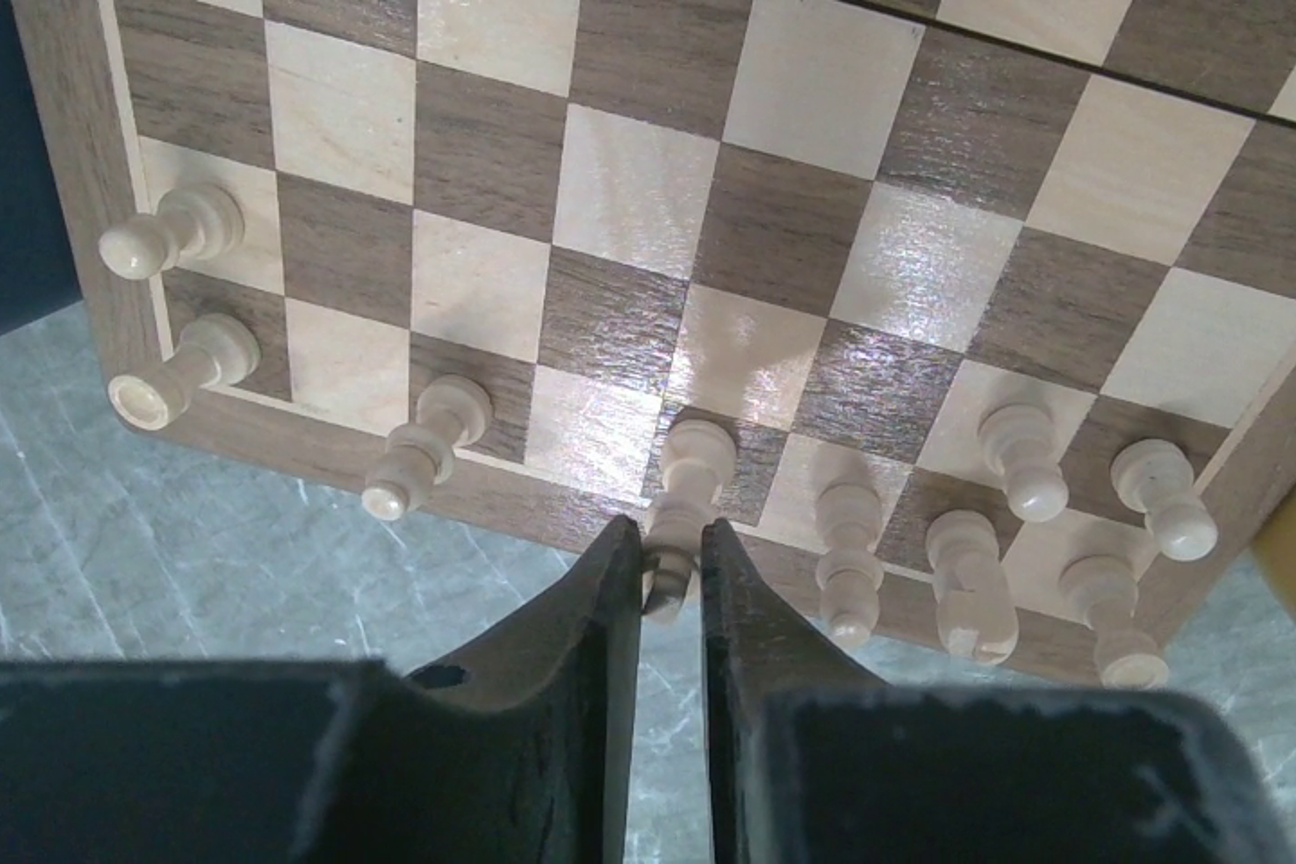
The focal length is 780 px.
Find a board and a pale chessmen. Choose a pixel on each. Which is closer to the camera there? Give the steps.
Board: pixel (812, 224), depth ≈ 15.7 cm
Pale chessmen: pixel (452, 418), depth ≈ 17.9 cm
Compare the depths: 15.7 < 17.9
Closer: board
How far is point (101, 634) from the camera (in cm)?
29.8
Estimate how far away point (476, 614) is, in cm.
26.5
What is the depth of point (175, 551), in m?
0.268
